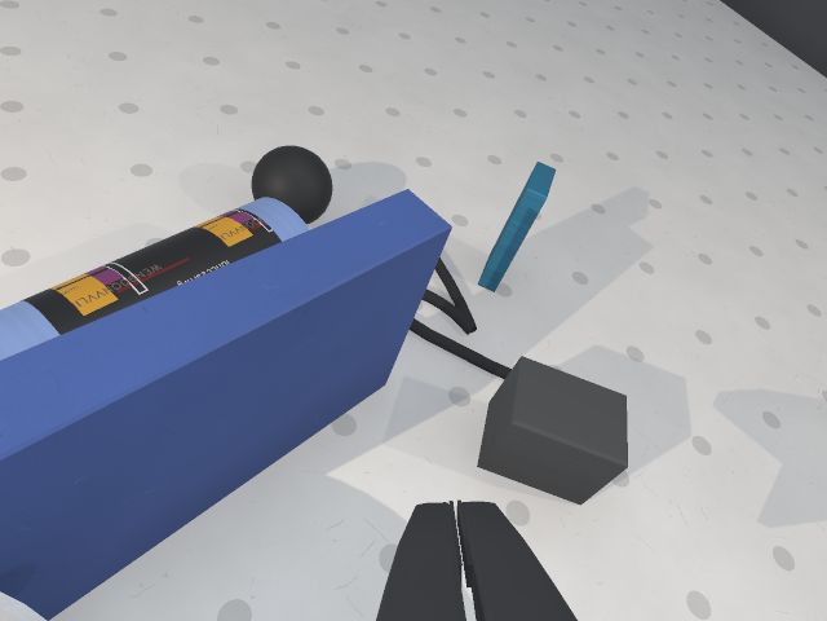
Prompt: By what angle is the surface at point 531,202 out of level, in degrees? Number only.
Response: 90

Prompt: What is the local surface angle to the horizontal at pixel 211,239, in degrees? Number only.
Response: 7

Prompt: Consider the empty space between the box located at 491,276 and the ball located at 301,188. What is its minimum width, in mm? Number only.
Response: 93

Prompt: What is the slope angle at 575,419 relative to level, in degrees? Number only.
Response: 0

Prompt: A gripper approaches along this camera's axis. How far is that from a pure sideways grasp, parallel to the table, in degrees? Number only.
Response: 47

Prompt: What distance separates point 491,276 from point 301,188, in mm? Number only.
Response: 114

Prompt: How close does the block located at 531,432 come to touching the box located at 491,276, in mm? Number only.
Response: 76

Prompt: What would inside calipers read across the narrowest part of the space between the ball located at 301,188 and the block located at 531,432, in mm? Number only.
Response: 131

